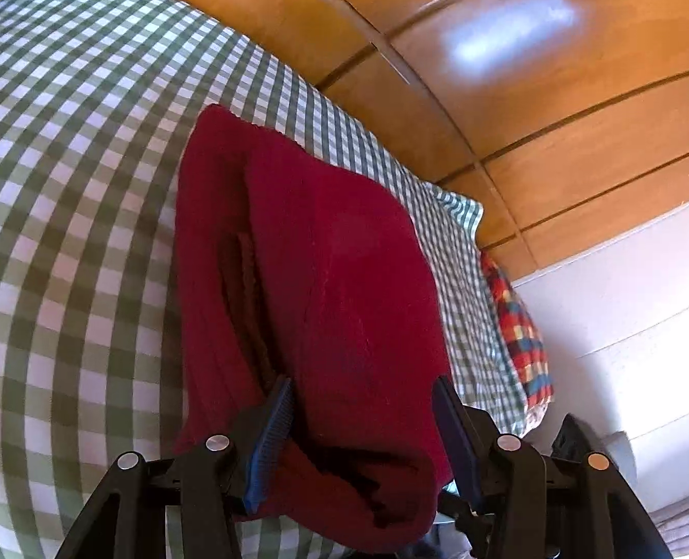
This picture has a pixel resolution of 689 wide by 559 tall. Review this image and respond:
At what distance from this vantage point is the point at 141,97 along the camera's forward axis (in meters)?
0.188

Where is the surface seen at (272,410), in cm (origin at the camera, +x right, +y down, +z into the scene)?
(-2.3, 4.1, 9.3)

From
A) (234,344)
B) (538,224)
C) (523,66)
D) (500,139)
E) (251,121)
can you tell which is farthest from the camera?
(538,224)

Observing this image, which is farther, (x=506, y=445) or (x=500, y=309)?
(x=500, y=309)

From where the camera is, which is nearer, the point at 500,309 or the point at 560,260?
the point at 500,309

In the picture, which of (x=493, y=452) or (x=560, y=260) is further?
(x=560, y=260)

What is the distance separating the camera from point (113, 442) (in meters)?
0.104

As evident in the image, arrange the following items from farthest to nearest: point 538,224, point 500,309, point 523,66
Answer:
point 538,224, point 500,309, point 523,66

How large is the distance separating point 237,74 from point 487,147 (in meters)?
0.575

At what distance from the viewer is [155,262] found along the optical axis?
162 mm

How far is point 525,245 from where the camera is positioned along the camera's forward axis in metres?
1.045

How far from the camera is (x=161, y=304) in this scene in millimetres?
156

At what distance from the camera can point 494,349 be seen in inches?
26.07

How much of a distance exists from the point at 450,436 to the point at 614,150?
99.2 cm

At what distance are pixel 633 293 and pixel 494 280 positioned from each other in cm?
95.7

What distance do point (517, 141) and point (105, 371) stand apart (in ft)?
2.678

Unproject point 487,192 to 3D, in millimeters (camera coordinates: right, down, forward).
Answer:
(387, -245, 789)

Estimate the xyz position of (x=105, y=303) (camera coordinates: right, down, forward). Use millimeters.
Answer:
(-124, 9, 130)

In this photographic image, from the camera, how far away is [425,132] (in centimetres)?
61.0

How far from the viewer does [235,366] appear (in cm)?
13.1

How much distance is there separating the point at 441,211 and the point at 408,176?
14.0 cm

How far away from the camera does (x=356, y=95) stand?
522 mm

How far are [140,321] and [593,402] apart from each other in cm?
161.0
